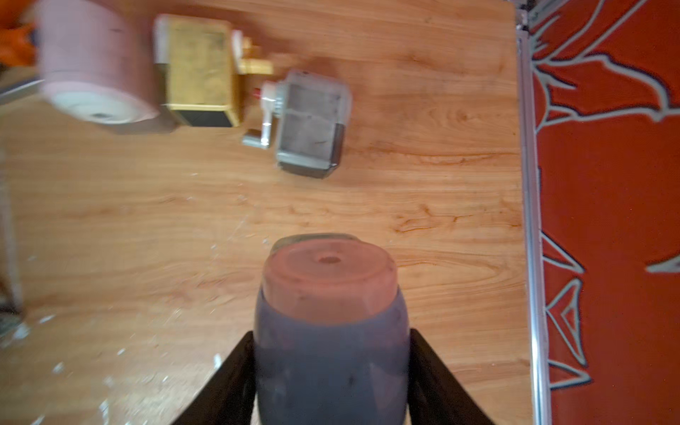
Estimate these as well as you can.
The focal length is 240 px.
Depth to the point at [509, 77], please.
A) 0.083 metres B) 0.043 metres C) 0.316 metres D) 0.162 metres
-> C)
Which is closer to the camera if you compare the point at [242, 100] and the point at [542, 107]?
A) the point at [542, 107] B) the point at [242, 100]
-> B)
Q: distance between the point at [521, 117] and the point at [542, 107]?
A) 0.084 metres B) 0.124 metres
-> A)
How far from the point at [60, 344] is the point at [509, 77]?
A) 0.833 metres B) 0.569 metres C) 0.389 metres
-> B)
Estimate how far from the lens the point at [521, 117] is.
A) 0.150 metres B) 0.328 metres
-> B)
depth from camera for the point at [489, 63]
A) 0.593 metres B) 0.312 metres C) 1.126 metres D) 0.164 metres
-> B)
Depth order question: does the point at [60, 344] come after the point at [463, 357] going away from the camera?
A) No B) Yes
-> A)
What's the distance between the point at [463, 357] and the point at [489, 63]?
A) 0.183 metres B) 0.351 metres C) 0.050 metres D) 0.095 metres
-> B)
